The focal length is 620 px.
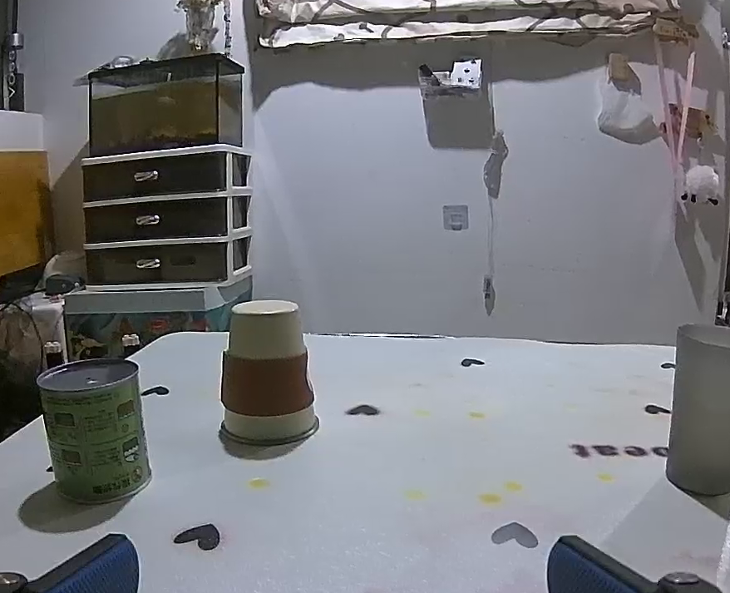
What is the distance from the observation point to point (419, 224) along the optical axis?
1.377m

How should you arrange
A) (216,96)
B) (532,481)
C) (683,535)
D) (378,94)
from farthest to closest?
(378,94), (216,96), (532,481), (683,535)

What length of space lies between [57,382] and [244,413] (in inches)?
6.11

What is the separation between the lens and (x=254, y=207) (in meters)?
1.409

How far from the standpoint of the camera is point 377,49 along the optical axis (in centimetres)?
130.7

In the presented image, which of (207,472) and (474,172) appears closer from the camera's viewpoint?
(207,472)

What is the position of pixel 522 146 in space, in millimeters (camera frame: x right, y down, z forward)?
(346, -338, 1316)

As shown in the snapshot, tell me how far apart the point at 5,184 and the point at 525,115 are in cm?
118.7

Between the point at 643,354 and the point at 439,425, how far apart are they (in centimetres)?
36.6

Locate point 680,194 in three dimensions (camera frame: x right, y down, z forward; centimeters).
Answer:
(71.4, -25.5, 127.1)

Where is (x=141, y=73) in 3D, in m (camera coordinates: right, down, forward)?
(-0.462, -0.487, 1.197)

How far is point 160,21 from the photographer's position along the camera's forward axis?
4.382 ft

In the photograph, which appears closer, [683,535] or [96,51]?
[683,535]

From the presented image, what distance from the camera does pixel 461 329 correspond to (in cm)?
140.3

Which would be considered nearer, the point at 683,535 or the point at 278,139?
the point at 683,535

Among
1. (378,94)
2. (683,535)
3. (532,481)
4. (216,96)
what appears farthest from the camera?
(378,94)

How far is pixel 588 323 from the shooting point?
1.361 meters

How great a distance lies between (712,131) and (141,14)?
1.363 metres

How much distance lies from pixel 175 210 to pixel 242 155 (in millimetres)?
194

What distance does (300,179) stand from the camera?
138.8cm

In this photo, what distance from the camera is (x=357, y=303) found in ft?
4.659

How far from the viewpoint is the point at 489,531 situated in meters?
0.348

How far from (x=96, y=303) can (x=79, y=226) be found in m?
0.385
